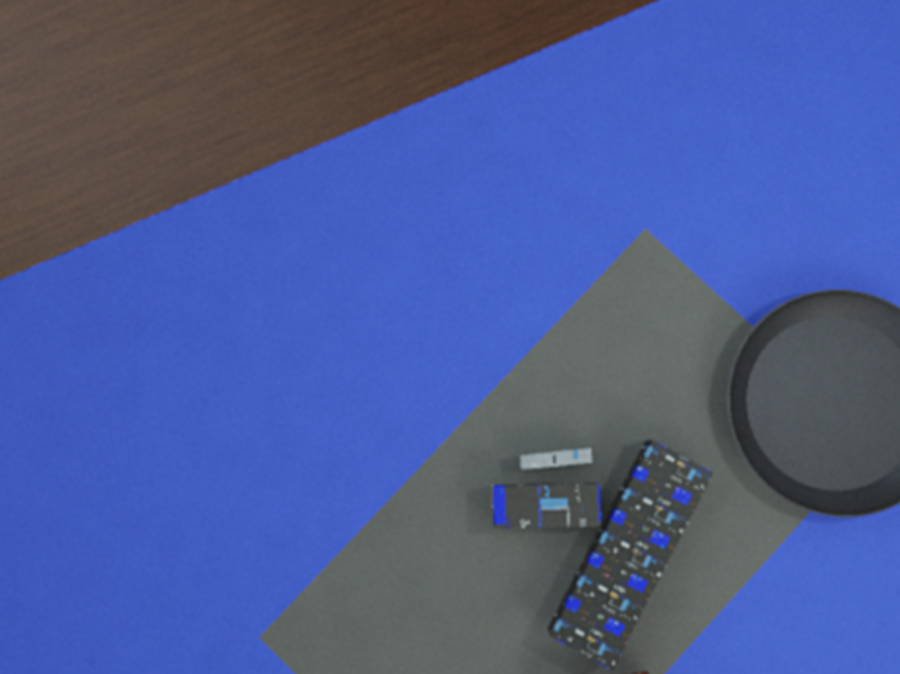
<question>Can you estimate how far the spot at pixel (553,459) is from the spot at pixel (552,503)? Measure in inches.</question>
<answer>1.8</answer>
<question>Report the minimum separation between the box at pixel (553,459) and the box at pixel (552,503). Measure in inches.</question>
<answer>0.7</answer>
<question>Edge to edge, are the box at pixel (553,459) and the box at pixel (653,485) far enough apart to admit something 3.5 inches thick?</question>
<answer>no</answer>
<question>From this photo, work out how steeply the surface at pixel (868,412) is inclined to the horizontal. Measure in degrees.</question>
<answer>0</answer>
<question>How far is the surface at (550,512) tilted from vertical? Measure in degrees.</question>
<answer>90</answer>
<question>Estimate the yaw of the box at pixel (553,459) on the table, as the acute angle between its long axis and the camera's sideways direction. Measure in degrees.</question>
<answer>6</answer>
